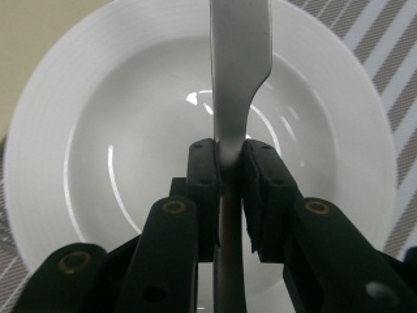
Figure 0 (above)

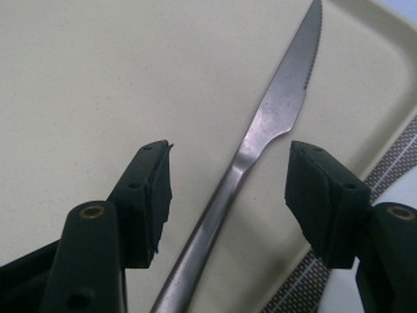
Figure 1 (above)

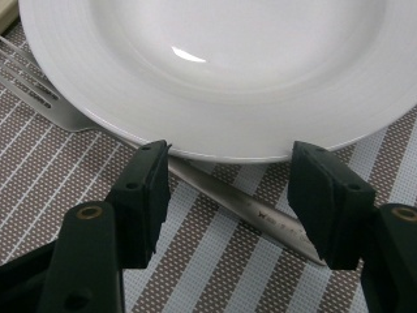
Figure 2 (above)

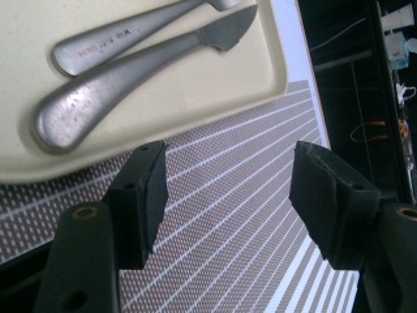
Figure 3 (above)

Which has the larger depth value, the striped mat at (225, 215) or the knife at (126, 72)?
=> The striped mat
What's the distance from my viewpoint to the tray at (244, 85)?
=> 0.209m
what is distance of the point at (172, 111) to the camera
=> 0.142m
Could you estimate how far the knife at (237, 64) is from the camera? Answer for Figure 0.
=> 0.093m
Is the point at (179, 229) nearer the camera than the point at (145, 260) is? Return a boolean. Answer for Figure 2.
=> False
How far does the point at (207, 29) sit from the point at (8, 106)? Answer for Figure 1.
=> 0.122m
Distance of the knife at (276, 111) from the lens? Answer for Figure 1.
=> 0.152m
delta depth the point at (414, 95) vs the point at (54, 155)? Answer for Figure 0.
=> 0.048m
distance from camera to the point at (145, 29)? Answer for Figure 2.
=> 0.159m
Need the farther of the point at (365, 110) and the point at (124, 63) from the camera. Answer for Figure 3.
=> The point at (365, 110)
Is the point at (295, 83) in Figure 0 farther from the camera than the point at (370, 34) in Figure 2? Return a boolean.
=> True
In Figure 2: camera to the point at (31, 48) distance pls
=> 0.122m
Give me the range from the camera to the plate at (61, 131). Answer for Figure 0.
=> 0.157m
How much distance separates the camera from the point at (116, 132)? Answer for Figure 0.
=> 0.177m
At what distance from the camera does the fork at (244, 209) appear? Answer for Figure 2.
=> 0.131m
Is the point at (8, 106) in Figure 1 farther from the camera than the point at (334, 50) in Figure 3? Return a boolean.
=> False
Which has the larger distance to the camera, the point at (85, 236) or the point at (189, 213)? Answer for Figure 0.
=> The point at (85, 236)
